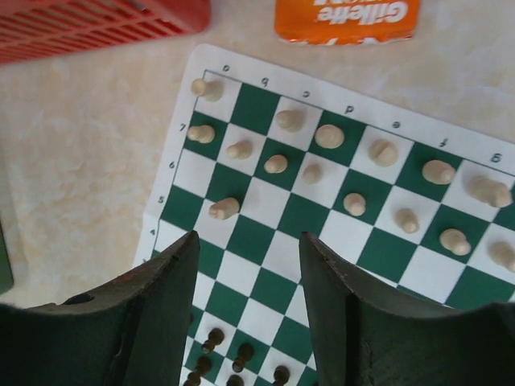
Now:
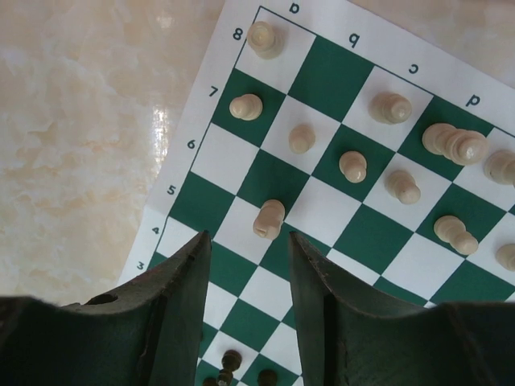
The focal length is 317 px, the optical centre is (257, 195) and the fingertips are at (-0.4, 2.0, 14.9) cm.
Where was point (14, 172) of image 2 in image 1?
[58, 201]
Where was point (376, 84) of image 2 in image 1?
[284, 107]
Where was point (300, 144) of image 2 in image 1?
[242, 155]
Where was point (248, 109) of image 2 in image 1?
[199, 134]
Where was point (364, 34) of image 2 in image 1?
[272, 77]
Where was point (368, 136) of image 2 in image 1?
[285, 143]
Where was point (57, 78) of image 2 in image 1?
[86, 132]
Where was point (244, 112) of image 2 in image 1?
[196, 135]
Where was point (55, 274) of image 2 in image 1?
[85, 278]
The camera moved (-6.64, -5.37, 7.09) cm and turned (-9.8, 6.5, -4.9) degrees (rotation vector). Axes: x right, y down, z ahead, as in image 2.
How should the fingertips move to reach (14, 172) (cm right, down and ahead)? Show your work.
In image 1: (58, 201)
Lens distortion: small
Corrected for the turn = (58, 201) rotated by (9.8, -6.5, 4.9) degrees = (2, 124)
Shift in y = 124 - 172 = -48 px
Pixels from centre = 124 - 195 = -71 px
Depth = (focal length · move down - pixels from centre · move ahead) / shift = (317 · (-5.37) - (-71) · 7.09) / (-48) = (-1702.29 - (-503.39)) / (-48) = -1198.9 / (-48) = 25.0 cm
Right of the camera ≈ -19.5 cm
Down from the camera ≈ -1.9 cm
From the fingertips = (right, down, depth) - fingertips = (-19.5, -1.9, 25.0) - (-0.4, 2.0, 14.9) = (-19.1, -3.9, 10.1) cm
Is that point where the fingertips would close? no
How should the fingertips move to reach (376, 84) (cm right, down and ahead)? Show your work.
In image 1: (284, 107)
Lens distortion: small
Corrected for the turn = (284, 107) rotated by (9.8, -6.5, 4.9) degrees = (259, 47)
Shift in x = 259 - 376 = -117 px
Pixels from centre = 259 - 257 = 2 px
Depth = (focal length · move right - pixels from centre · move ahead) / shift = (317 · (-6.64) - 2 · 7.09) / (-117) = (-2104.88 - 14.18) / (-117) = -2119.06 / (-117) = 18.1 cm
Right of the camera = (x - centre x) · depth / focal length = (376 - 257) · 18.1 / 317 = 6.8 cm
Down from the camera = (y - centre y) · depth / focal length = (84 - 195) · 18.1 / 317 = -6.3 cm
From the fingertips = (right, down, depth) - fingertips = (6.8, -6.3, 18.1) - (-0.4, 2.0, 14.9) = (7.2, -8.3, 3.2) cm
Is that point where the fingertips would close? no
